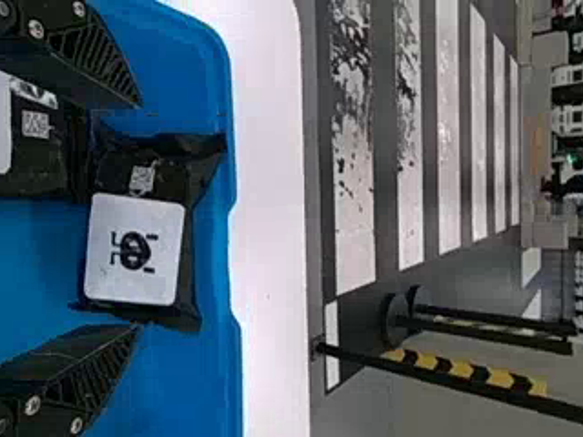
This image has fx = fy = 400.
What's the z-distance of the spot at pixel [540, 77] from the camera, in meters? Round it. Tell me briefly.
Looks like 6.0 m.
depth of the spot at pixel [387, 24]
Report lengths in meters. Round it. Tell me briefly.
I'd say 2.3 m.
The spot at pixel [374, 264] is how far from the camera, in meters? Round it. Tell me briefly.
Looks like 2.2 m.
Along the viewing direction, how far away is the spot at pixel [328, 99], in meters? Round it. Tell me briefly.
Estimated at 1.9 m.
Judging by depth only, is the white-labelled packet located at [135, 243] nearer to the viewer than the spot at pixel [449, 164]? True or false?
true
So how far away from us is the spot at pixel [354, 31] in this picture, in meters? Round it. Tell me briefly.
It's roughly 2.0 m from the lens.
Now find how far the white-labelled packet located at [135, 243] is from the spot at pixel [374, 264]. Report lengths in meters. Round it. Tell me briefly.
It comes to 2.1 m.
